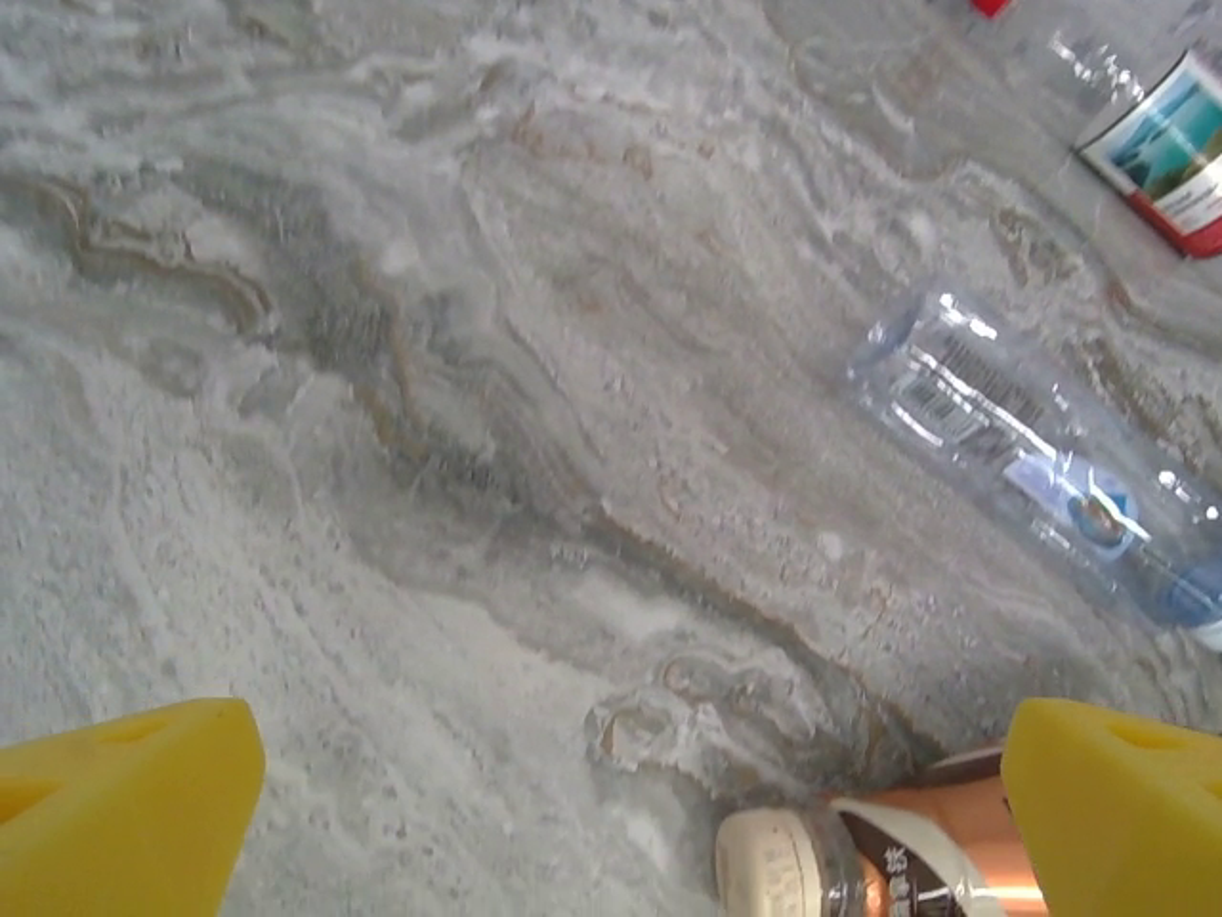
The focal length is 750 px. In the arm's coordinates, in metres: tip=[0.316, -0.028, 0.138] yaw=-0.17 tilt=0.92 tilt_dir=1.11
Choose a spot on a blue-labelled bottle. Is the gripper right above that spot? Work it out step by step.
Blue-labelled bottle: at (974, 396)
Going straight down, the gripper lands at: (462, 769)
Offset right in the image ≈ 0.148 m
Offset up in the image ≈ 0.114 m
Image right, in the arm's axes = (cos(yaw), sin(yaw)) = (cos(-0.17), sin(-0.17)) = (0.986, -0.169)
Image up, in the arm's axes = (-sin(yaw), cos(yaw)) = (0.169, 0.986)
Move = offset right × image right + offset up × image up = 0.148 × (0.986, -0.169) + 0.114 × (0.169, 0.986) = (0.165, 0.087) m
Target = tip + move = (0.316, -0.028) + (0.165, 0.087) = (0.481, 0.059) m
Length of the move = √(0.165² + 0.087²) = 0.187 m
Lined up (within 0.02 m)? 0.187 ≥ 0.02, so no
